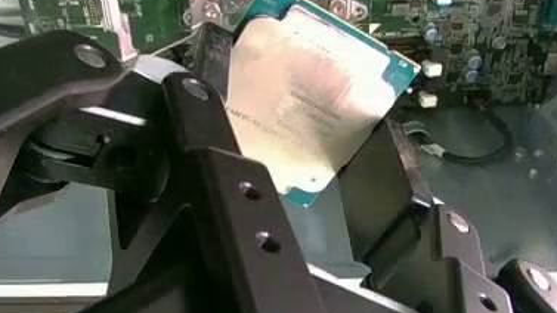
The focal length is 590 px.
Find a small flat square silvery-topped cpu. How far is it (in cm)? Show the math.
Location: (315, 105)
Edges: (230, 56), (365, 140)
Size in pixels = √((365 - 230)² + (140 - 56)²) = 159 px
True size ≈ 4.2 cm
Distance = focal length × true size / size in pixels = 590 × 4.2 / 159 = 15.6 cm
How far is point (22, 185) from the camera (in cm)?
9.8
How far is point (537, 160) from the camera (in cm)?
30.0
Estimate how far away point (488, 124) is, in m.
0.342
